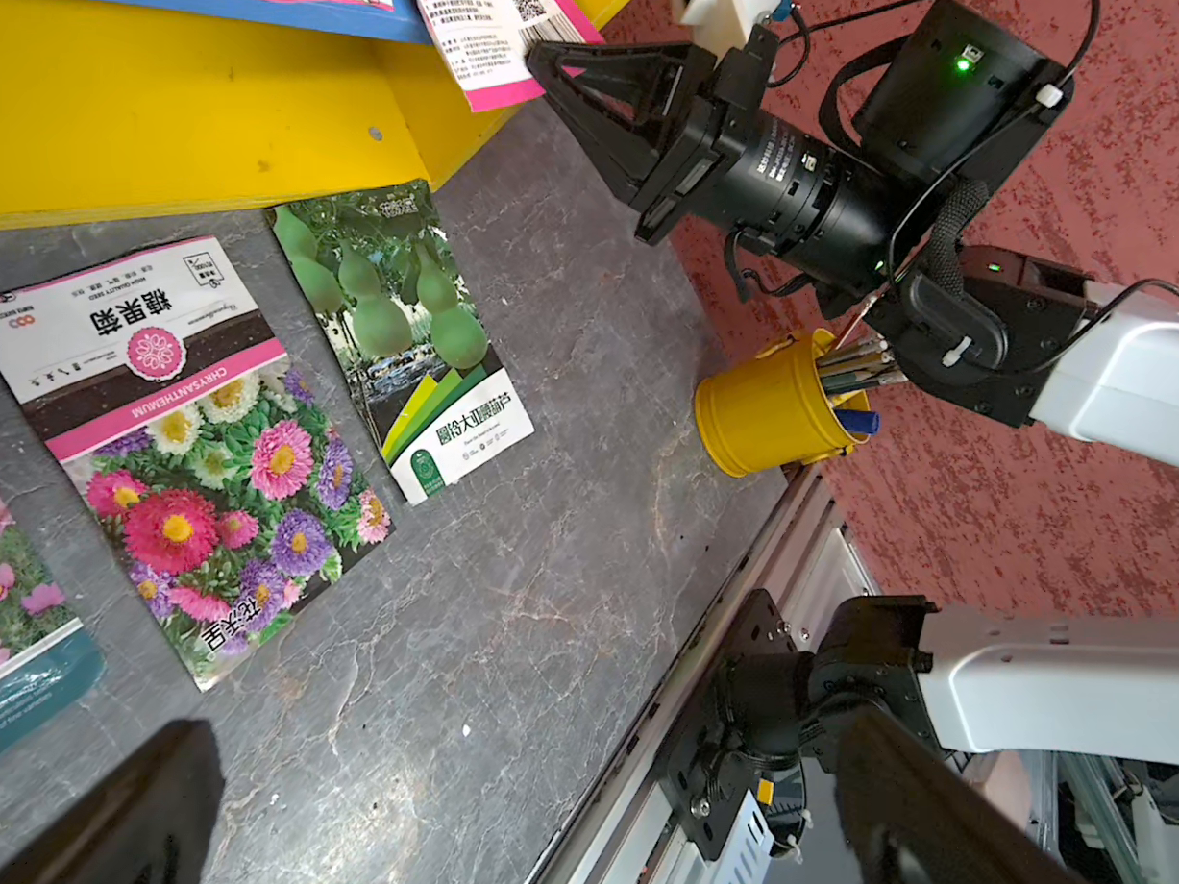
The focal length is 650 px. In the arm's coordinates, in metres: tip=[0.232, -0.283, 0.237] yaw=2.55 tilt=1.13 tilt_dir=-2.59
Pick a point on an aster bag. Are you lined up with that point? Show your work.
Aster bag: at (158, 385)
Spot straight below the gripper: (133, 753)
Gap right in the image ~ -0.026 m (measured parallel to the ground, though from here the point appears right of the landing spot)
Gap up in the image ~ 0.138 m
Image right, in the arm's axes = (cos(yaw), sin(yaw)) = (cos(2.55), sin(2.55)) = (-0.830, 0.558)
Image up, in the arm's axes = (-sin(yaw), cos(yaw)) = (-0.558, -0.830)
Move = gap right * image right + gap up * image up = -0.026 * (-0.830, 0.558) + 0.138 * (-0.558, -0.830) = (-0.055, -0.129) m
Goal = tip + move = (0.232, -0.283) + (-0.055, -0.129) = (0.177, -0.412) m
Distance to move = sqrt((-0.055)**2 + (-0.129)**2) = 0.140 m
Lined up (within 0.02 m)? 0.140 >= 0.02, so no
